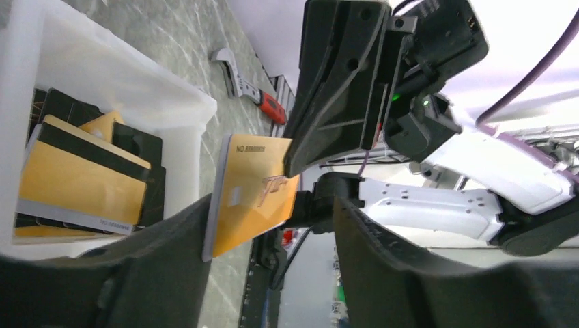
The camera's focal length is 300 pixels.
From the jaws, how far left or right is the white bin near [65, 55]? Reply in plain English.
=> 4.6 in to the left to line up with the white bin.
How far forward until the jaws are level with the white bin? Tell me briefly.
=> 2.5 in forward.
